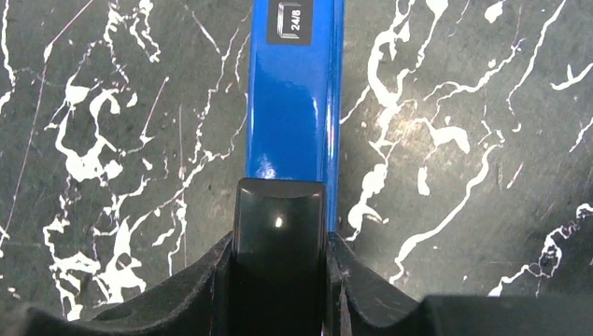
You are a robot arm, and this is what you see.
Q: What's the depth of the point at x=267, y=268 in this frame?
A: roughly 11.3 cm
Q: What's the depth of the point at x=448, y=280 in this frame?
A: roughly 16.8 cm
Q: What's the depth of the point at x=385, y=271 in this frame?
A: roughly 17.0 cm
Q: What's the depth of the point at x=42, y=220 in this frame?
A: roughly 17.9 cm
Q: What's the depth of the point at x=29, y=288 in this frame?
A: roughly 18.5 cm
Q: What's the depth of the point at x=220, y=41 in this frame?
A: roughly 16.1 cm
